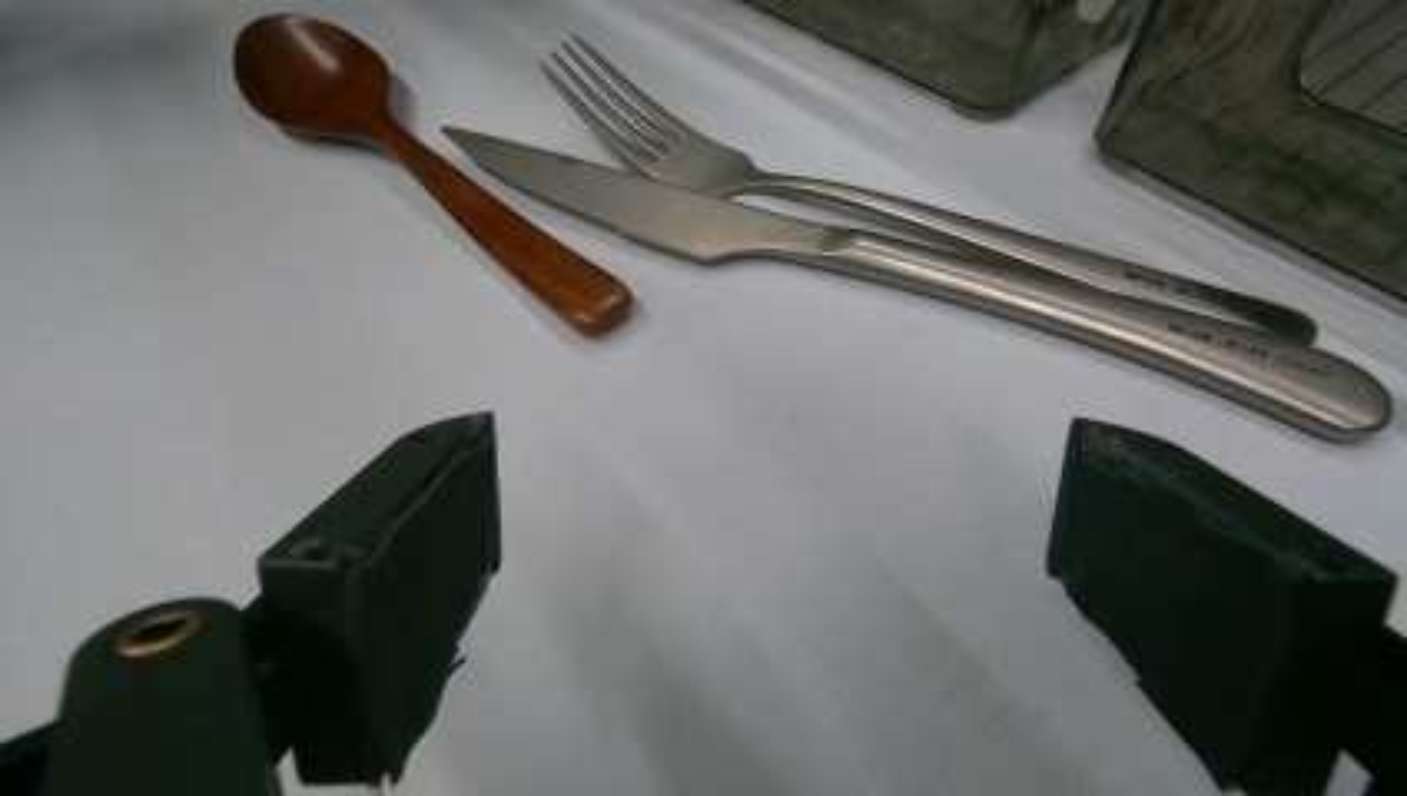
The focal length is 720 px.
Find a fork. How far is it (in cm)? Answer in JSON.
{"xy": [665, 150], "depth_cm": 20.3}
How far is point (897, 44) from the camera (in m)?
0.211
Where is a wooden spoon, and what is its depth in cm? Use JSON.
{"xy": [310, 74], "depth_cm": 21.9}
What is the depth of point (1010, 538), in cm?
12.7
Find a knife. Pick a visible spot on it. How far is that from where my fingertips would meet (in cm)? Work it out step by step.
Where the fingertips would meet: at (759, 440), depth ≈ 11.2 cm
Knife: at (1282, 376), depth ≈ 13.8 cm
Ahead = object depth - fingertip depth = 13.8 - 11.2 = 2.6 cm
Right of the fingertips ≈ 10.3 cm
Down from the fingertips ≈ -1.1 cm
Straight-line distance = sqrt(ahead^2 + right^2 + down^2) = sqrt(2.6^2 + 10.3^2 + (-1.1)^2) = 10.7 cm
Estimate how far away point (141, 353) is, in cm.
17.4
